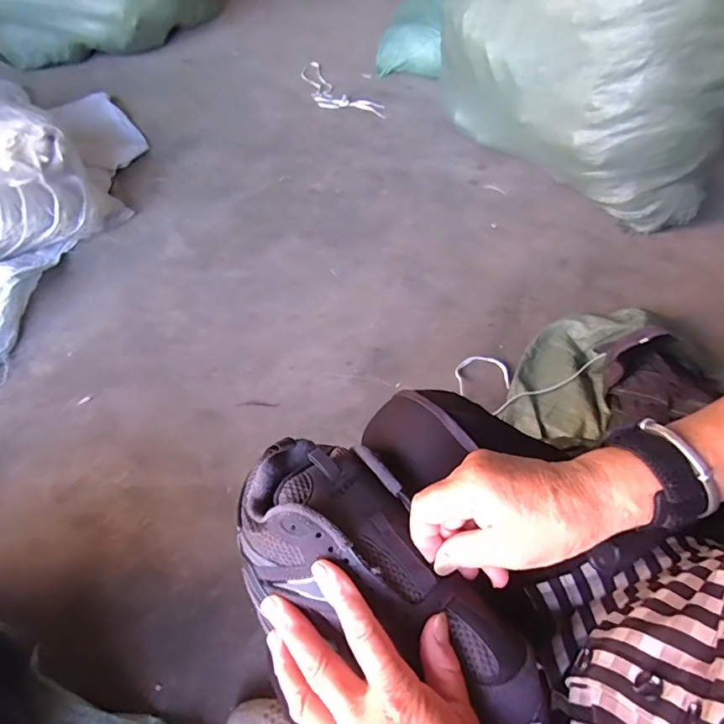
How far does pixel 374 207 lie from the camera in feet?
4.114

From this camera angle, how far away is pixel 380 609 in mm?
285

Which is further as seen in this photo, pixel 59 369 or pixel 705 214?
pixel 705 214

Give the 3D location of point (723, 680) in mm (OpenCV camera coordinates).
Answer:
(144, 127, 186)

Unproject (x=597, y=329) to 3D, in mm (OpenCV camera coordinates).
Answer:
(469, -64, 931)

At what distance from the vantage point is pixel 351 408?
0.882 meters

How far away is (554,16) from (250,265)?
85.7cm

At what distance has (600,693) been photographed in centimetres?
24.4

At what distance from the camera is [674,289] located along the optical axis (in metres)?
1.095

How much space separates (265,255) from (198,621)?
2.577 feet

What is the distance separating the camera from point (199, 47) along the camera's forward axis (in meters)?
1.811

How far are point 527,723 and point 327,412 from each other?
642 mm

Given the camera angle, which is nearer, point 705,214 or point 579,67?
point 579,67

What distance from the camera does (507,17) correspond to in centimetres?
103.0

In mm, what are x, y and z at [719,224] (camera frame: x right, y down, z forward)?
(963, -370, 1261)

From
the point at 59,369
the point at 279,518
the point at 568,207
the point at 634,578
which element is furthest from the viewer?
the point at 568,207

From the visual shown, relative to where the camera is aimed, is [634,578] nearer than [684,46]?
Yes

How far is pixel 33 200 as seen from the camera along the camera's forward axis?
998 mm

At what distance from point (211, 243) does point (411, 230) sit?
0.499 m

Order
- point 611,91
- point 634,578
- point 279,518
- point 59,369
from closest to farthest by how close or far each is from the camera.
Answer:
point 279,518, point 634,578, point 59,369, point 611,91

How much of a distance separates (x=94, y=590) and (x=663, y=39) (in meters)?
1.457

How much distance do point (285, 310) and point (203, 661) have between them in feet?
2.129

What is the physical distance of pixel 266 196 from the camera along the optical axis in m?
1.242
